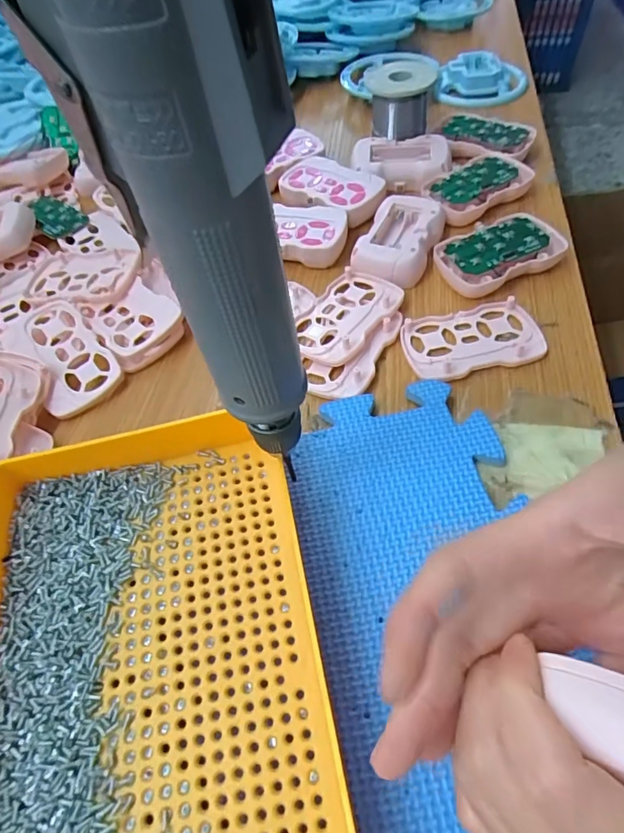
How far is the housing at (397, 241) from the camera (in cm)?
37.9
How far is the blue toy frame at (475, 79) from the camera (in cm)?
52.8
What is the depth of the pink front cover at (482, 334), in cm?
32.8
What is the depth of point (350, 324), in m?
0.341
